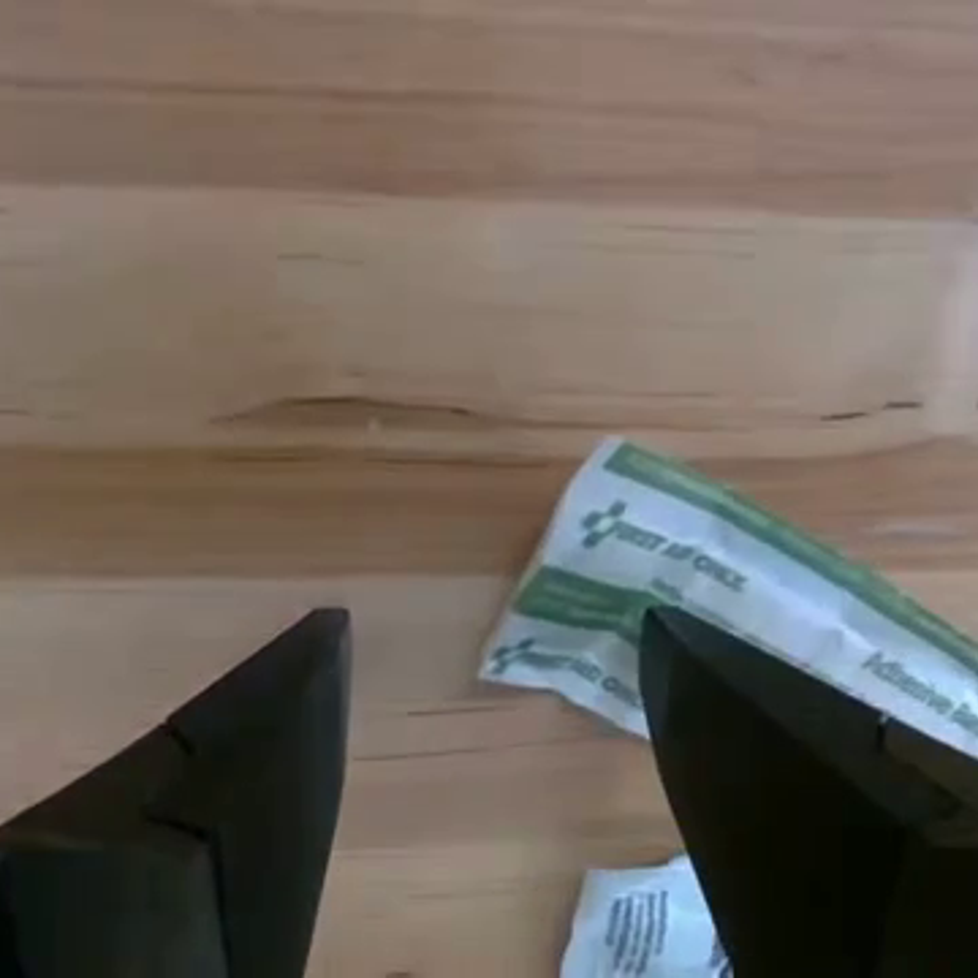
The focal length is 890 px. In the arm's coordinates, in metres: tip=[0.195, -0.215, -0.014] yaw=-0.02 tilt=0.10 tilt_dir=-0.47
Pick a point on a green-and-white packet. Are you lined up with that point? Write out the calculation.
Green-and-white packet: pixel (658, 539)
Spot straight below the gripper: (509, 639)
Offset right in the image ≈ 0.018 m
Offset up in the image ≈ 0.013 m
Image right, in the arm's axes = (cos(yaw), sin(yaw)) = (cos(-0.02), sin(-0.02)) = (1.000, -0.020)
Image up, in the arm's axes = (-sin(yaw), cos(yaw)) = (0.020, 1.000)
Move = offset right * image right + offset up * image up = 0.018 * (1.000, -0.020) + 0.013 * (0.020, 1.000) = (0.018, 0.013) m
Goal = tip + move = (0.195, -0.215) + (0.018, 0.013) = (0.213, -0.202) m
Distance to move = sqrt(0.018^2 + 0.013^2) = 0.022 m
Lined up (within 0.02 m)? 0.022 >= 0.02, so no
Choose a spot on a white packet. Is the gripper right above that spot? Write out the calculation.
White packet: pixel (639, 925)
Spot straight below the gripper: (509, 639)
Offset right in the image ≈ 0.022 m
Offset up in the image ≈ -0.054 m
Image right, in the arm's axes = (cos(yaw), sin(yaw)) = (cos(-0.02), sin(-0.02)) = (1.000, -0.020)
Image up, in the arm's axes = (-sin(yaw), cos(yaw)) = (0.020, 1.000)
Move = offset right * image right + offset up * image up = 0.022 * (1.000, -0.020) + (-0.054) * (0.020, 1.000) = (0.021, -0.054) m
Goal = tip + move = (0.195, -0.215) + (0.021, -0.054) = (0.216, -0.269) m
Distance to move = sqrt(0.021^2 + (-0.054)^2) = 0.058 m
Lined up (within 0.02 m)? 0.058 >= 0.02, so no
